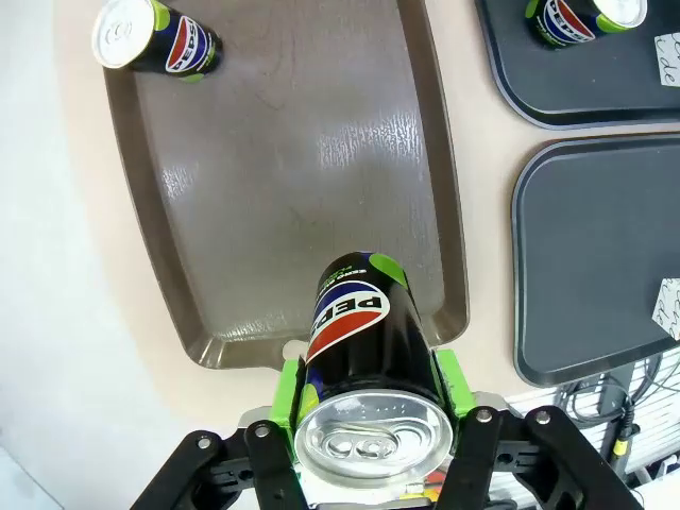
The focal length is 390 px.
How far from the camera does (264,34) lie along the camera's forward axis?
0.921 ft

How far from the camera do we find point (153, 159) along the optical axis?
31.9 cm

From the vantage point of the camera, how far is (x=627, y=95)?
27.8 cm

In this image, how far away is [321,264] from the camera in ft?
1.162

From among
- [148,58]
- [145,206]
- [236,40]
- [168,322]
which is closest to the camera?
[148,58]

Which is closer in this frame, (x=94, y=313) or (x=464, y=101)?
(x=464, y=101)

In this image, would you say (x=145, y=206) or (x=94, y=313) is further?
(x=94, y=313)

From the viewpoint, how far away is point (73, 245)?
352 millimetres

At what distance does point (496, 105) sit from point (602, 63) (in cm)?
13.2

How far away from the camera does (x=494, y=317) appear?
0.382 metres

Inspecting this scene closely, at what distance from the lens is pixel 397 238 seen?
348 millimetres

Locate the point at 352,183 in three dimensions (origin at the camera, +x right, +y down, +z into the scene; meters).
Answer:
(0.017, -0.069, 0.328)

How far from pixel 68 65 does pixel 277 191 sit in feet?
0.840

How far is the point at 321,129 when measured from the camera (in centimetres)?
31.1

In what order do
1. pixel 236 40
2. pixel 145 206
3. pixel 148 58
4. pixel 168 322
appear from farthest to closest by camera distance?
pixel 168 322 → pixel 145 206 → pixel 236 40 → pixel 148 58

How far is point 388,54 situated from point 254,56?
0.371 ft

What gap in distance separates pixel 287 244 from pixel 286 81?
14.5 centimetres

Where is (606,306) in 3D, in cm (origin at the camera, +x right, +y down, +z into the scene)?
(32.1, 5.1, 37.1)

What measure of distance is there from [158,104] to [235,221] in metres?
0.130

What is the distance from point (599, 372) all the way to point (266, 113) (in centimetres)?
49.2

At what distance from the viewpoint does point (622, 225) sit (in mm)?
333

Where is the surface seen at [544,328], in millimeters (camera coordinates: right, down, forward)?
(241, 75, 389)

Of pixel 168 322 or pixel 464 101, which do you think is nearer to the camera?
pixel 464 101
